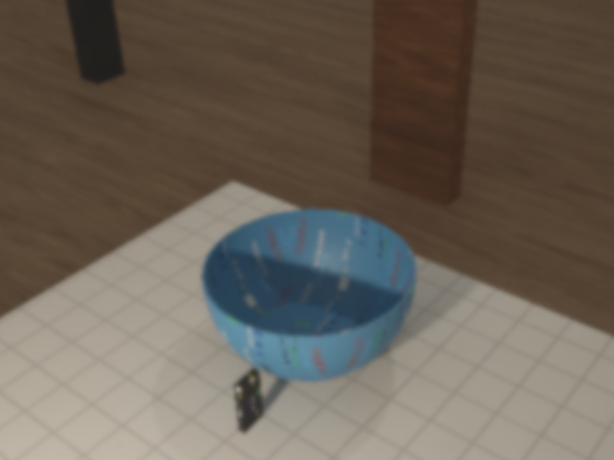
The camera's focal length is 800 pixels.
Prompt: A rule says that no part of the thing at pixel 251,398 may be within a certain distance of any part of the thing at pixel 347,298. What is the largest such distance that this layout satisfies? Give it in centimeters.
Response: about 0.9 cm

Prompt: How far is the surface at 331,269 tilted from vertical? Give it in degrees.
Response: about 33 degrees

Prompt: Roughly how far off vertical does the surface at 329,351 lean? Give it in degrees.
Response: about 8 degrees

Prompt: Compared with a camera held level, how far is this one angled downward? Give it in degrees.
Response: about 34 degrees

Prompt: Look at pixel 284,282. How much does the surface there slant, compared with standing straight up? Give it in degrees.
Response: about 38 degrees

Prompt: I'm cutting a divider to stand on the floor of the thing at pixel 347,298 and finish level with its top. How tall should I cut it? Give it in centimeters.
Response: about 8.8 cm

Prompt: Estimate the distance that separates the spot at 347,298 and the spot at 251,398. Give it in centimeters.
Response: about 18.8 cm

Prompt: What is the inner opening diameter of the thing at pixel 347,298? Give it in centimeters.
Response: about 19.7 cm

